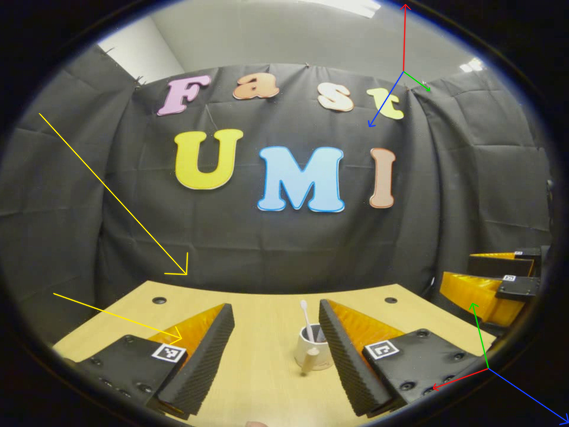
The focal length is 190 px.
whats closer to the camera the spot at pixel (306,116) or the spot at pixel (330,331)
the spot at pixel (330,331)
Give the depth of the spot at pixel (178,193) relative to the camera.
about 66 cm
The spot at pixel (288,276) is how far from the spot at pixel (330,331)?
about 62 cm
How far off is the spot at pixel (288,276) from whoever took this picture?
about 69 cm
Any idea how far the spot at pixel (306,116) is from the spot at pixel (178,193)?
about 63 cm
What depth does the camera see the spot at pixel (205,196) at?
about 67 cm
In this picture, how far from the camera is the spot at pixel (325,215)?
about 70 cm
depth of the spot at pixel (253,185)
about 68 cm
